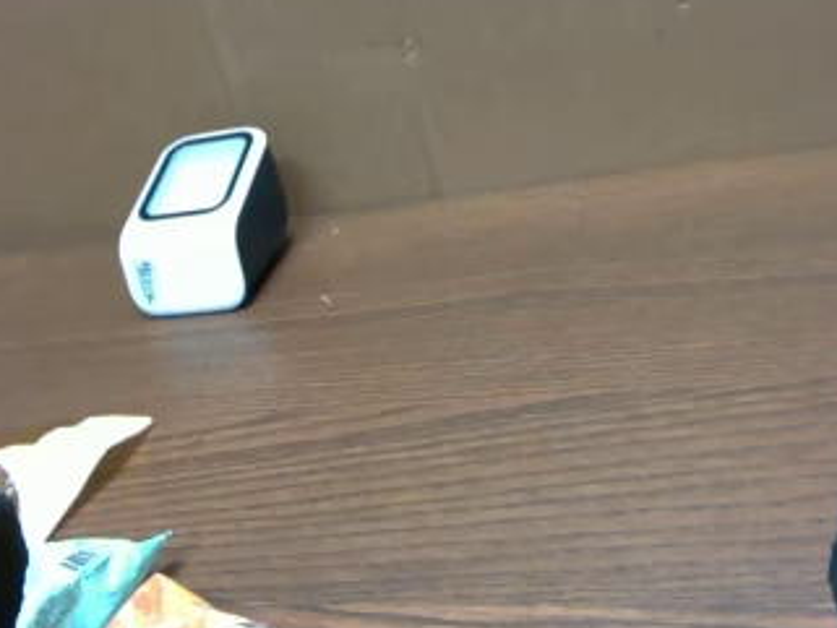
**Shift needed to aim at the teal packet seen at <87, 574>, excluding any forward motion? [millimetres] Use a full sentence.**
Aiming the tool tip at the teal packet seen at <87, 574> without moving forward requires 142 millimeters to the left and 199 millimeters down.

**Compute the distance along the gripper's forward axis from the finger tips to the teal packet seen at <87, 574>. [millimetres] Use a full sentence.**
The forward offset of the teal packet seen at <87, 574> from the gripper's fingertips along the gripper's pointing direction is 177 millimeters.

